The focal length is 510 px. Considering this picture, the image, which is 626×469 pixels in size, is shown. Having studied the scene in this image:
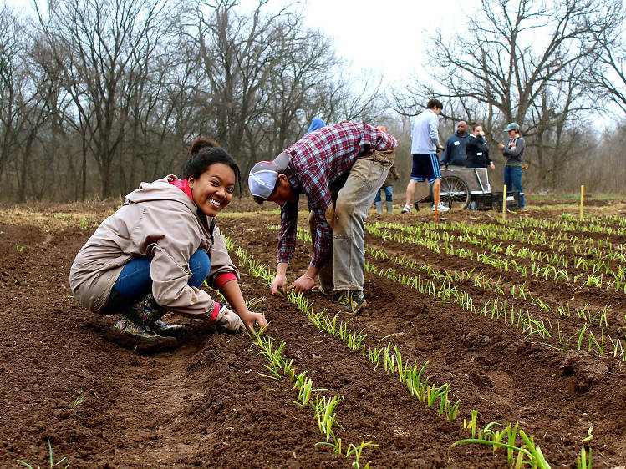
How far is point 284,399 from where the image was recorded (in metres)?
2.18

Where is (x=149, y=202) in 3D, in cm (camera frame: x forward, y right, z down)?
(268, -85, -17)

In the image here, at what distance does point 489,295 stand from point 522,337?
0.99 m

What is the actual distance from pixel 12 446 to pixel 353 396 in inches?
50.4

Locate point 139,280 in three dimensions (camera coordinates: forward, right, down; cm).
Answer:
(279, -94, 25)

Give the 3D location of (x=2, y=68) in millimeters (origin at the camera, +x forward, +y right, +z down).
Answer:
(21667, -13133, -7043)

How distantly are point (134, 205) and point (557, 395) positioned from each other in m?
2.31

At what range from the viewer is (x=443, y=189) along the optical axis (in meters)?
10.7

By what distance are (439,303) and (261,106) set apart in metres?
23.6

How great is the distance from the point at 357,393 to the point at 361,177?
5.83 feet

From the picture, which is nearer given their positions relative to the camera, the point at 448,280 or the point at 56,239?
the point at 448,280

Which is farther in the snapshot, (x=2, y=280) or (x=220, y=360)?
(x=2, y=280)

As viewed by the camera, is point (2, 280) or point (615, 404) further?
point (2, 280)

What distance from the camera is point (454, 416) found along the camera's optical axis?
77.1 inches

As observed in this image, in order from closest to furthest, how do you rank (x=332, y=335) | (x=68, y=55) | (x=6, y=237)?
1. (x=332, y=335)
2. (x=6, y=237)
3. (x=68, y=55)

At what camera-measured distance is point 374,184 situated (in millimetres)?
3705

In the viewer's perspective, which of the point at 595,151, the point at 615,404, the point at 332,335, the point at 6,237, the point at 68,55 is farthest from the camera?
the point at 595,151

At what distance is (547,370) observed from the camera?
256 centimetres

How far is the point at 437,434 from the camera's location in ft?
6.15

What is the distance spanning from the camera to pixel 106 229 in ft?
9.41

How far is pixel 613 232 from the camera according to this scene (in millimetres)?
6790

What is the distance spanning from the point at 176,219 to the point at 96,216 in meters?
9.23

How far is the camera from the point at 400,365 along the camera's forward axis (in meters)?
2.37
